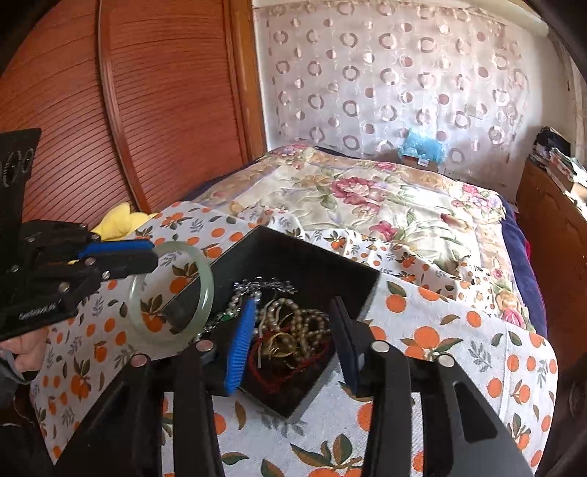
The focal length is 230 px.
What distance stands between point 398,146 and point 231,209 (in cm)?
155.1

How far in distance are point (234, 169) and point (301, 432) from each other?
1285mm

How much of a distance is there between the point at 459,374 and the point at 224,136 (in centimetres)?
128.4

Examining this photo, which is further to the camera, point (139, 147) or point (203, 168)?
point (203, 168)

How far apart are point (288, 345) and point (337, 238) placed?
1.733ft

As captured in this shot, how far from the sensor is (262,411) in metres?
0.14

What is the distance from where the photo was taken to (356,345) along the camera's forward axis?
0.258 feet

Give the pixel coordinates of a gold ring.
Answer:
(280, 347)

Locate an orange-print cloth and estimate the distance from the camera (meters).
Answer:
[458, 330], 0.166 meters

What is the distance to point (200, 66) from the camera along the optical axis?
0.75 m

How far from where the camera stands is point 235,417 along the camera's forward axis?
5.44 inches

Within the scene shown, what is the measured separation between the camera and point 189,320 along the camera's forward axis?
0.18 metres

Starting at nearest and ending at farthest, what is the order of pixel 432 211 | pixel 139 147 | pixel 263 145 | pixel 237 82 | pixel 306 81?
pixel 139 147, pixel 432 211, pixel 237 82, pixel 306 81, pixel 263 145

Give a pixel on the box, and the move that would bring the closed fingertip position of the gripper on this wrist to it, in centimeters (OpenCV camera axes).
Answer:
(293, 253), offset (0.0, -3.1, 7.8)

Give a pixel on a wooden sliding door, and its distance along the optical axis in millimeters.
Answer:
(146,110), 644 millimeters

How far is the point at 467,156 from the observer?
4.239 ft

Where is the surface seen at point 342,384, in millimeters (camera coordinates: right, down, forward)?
(40, 110, 154)

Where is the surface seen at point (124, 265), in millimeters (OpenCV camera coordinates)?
(-105, 11, 113)

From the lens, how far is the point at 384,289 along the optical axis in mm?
217

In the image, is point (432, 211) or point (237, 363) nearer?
point (237, 363)

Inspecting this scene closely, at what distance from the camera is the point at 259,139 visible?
6.799 ft

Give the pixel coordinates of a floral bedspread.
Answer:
(367, 191)

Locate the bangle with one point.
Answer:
(207,294)
